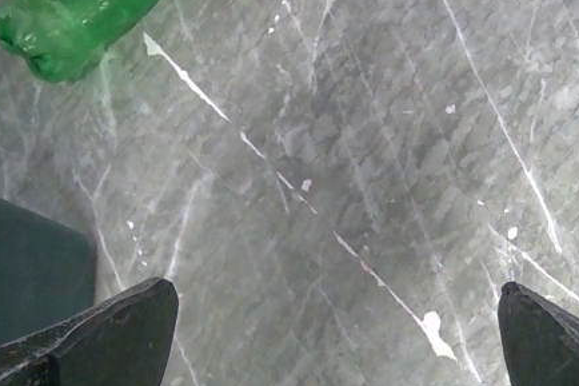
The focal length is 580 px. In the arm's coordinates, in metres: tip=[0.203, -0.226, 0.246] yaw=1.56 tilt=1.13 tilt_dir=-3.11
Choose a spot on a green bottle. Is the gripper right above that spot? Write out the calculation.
Green bottle: pixel (67, 16)
Spot straight below the gripper: (378, 335)
Gap right in the image ≈ -0.208 m
Gap up in the image ≈ 0.206 m
Image right, in the arm's axes = (cos(yaw), sin(yaw)) = (cos(1.56), sin(1.56)) = (0.011, 1.000)
Image up, in the arm's axes = (-sin(yaw), cos(yaw)) = (-1.000, 0.011)
Move = gap right × image right + gap up × image up = -0.208 × (0.011, 1.000) + 0.206 × (-1.000, 0.011) = (-0.208, -0.206) m
Goal = tip + move = (0.203, -0.226) + (-0.208, -0.206) = (-0.005, -0.432) m
Distance to move = √((-0.208)² + (-0.206)²) = 0.293 m
Lined up (within 0.02 m)? 0.293 ≥ 0.02, so no
